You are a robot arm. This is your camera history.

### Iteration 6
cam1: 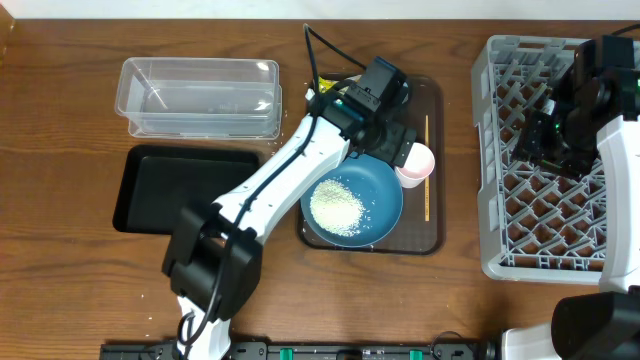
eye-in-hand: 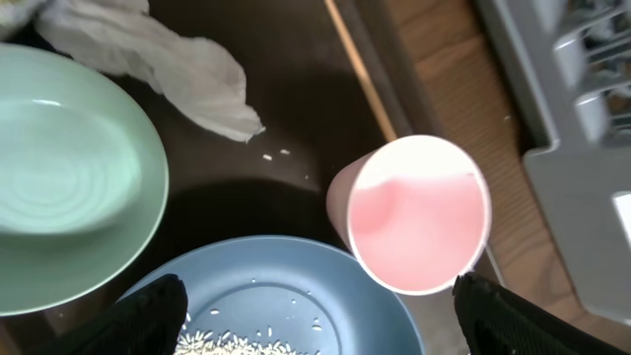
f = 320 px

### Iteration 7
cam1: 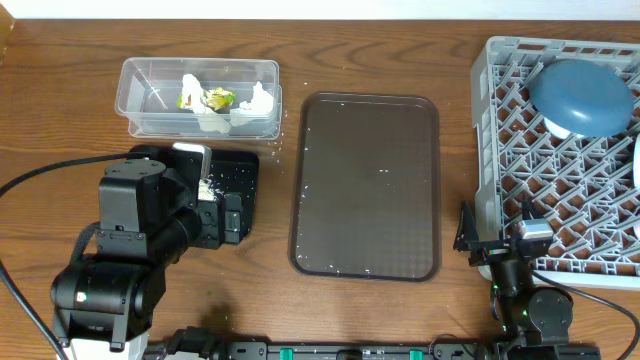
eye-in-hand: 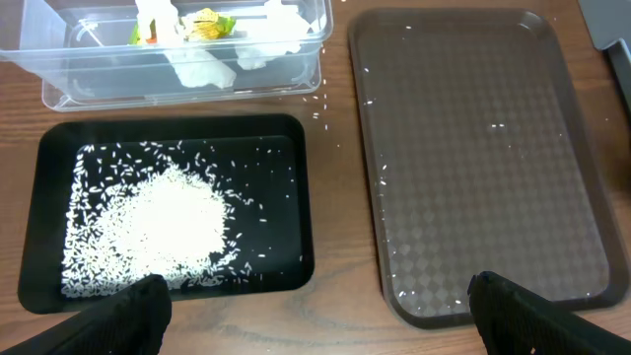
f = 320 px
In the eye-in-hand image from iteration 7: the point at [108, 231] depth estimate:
0.340 m
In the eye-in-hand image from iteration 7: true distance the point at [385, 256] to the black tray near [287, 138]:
0.179 m
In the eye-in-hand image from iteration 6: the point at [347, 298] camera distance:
0.219 m
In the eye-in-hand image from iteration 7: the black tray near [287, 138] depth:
0.386 m
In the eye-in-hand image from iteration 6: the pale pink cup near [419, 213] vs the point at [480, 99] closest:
the pale pink cup near [419, 213]
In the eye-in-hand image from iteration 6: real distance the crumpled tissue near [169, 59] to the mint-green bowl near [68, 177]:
0.092 m
